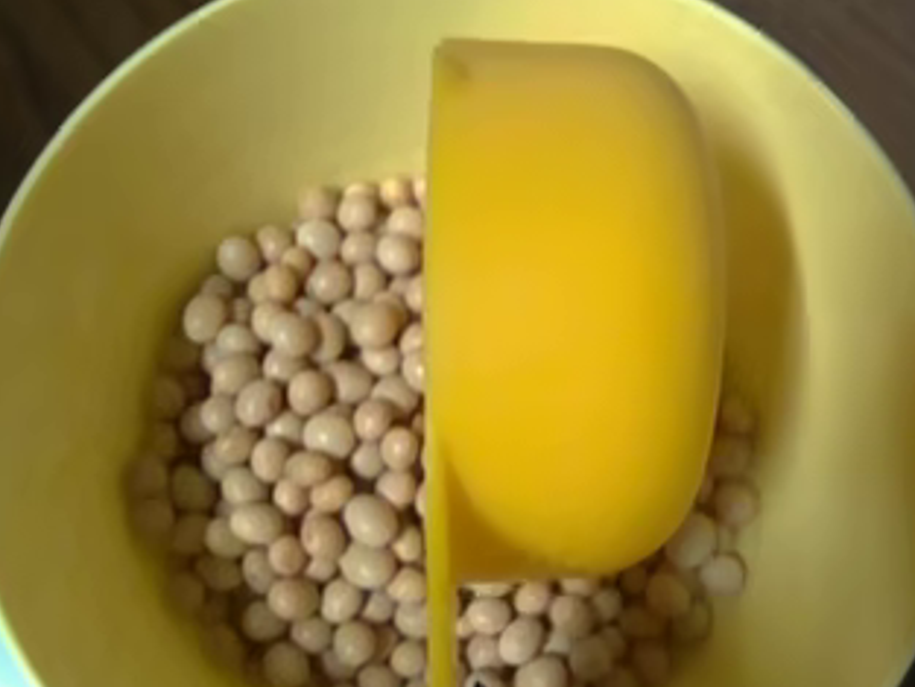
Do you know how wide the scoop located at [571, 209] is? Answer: 3.1cm
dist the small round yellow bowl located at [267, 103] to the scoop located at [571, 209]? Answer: 6.0cm
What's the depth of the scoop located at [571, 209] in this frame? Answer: 9.5cm
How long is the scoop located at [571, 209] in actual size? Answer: 6.0cm
